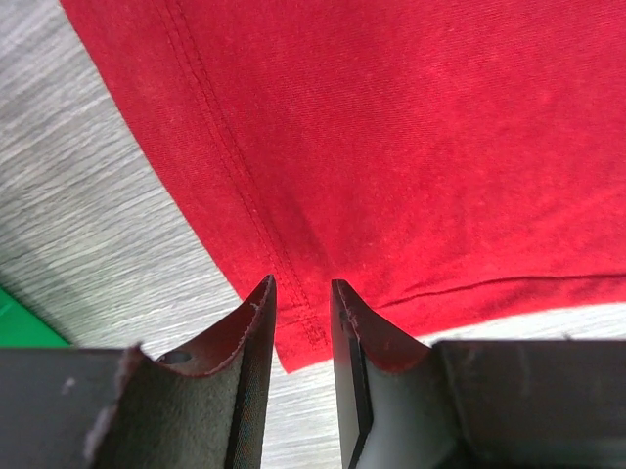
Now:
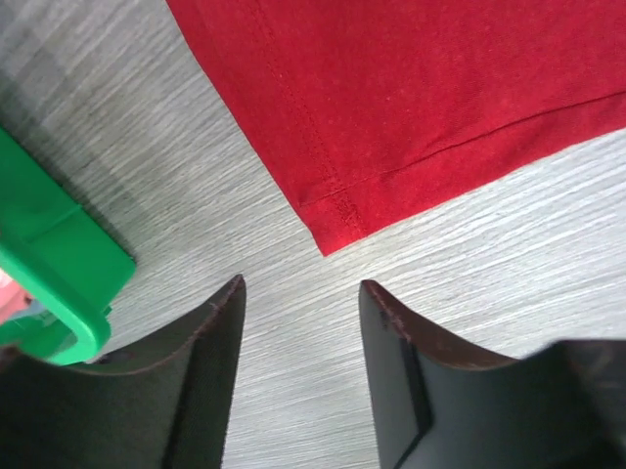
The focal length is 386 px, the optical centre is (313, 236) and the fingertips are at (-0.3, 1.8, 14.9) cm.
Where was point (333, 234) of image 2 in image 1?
[299, 356]
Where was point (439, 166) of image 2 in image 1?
[415, 308]
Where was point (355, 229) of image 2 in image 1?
[322, 352]
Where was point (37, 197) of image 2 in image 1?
out of view
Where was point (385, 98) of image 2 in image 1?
[367, 243]
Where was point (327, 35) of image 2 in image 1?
[310, 180]
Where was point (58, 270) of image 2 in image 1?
out of view
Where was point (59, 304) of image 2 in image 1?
out of view
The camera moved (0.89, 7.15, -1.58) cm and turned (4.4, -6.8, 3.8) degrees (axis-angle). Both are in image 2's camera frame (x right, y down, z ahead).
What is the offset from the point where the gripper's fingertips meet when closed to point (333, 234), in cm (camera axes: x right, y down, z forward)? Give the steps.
Same point in image 1: (299, 356)
Lens distortion: small
With the camera's turn undone = (299, 356) rotated by (-4.4, 6.8, -3.8) degrees = (354, 389)
Disparity in y = 389 − 234 = 155 px
Pixels from centre = 389 − 236 = 153 px
Depth = (focal length × move down − pixels from centre × move ahead) ÷ disparity = (386 × 7.15 − 153 × (-1.58)) ÷ 155 = (2759.9 − (-241.74)) ÷ 155 = 3001.64 ÷ 155 = 19.4 cm
Right of the camera = (x − centre x) × depth ÷ focal length = (333 − 313) × 19.4 ÷ 386 = 1.0 cm
Down from the camera = (y − centre y) × depth ÷ focal length = (234 − 236) × 19.4 ÷ 386 = -0.1 cm
Offset = (right, down, depth) − fingertips = (1.0, -0.1, 19.4) − (-0.3, 1.8, 14.9) = (1.3, -1.9, 4.5) cm
Is that point where the fingertips would close? no
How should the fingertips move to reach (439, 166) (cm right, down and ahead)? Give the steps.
Same point in image 1: (415, 308)
Lens distortion: small
With the camera's turn undone = (415, 308) rotated by (-4.4, 6.8, -3.8) degrees = (474, 334)
Disparity in y = 334 − 166 = 168 px
Pixels from centre = 334 − 236 = 98 px
Depth = (focal length × move down − pixels from centre × move ahead) ÷ disparity = (386 × 7.15 − 98 × (-1.58)) ÷ 168 = (2759.9 − (-154.84)) ÷ 168 = 2914.74 ÷ 168 = 17.3 cm
Right of the camera = (x − centre x) × depth ÷ focal length = (439 − 313) × 17.3 ÷ 386 = 5.6 cm
Down from the camera = (y − centre y) × depth ÷ focal length = (166 − 236) × 17.3 ÷ 386 = -3.1 cm
Offset = (right, down, depth) − fingertips = (5.6, -3.1, 17.3) − (-0.3, 1.8, 14.9) = (5.9, -4.9, 2.4) cm
Is that point where the fingertips would close? no
